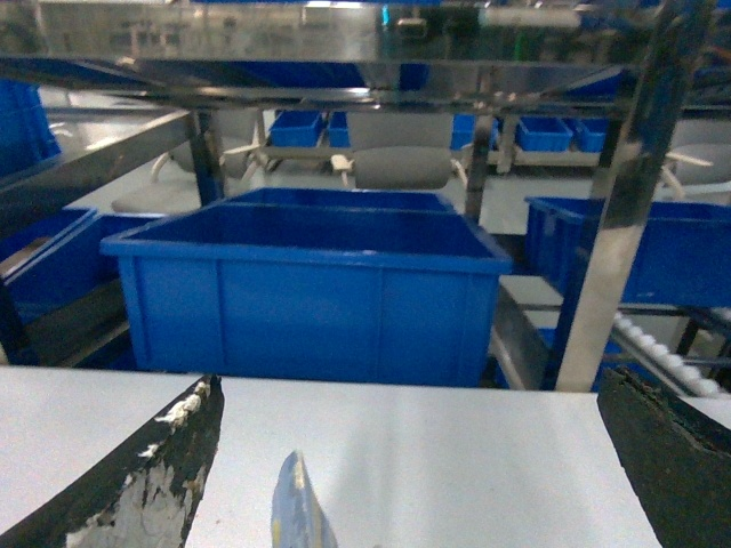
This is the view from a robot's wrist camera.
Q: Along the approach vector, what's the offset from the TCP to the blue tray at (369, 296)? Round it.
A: Close to 37 centimeters.
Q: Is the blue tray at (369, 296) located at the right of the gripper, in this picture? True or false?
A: false
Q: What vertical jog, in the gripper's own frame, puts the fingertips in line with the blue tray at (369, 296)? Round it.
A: It's 21 centimeters down in the gripper's frame.
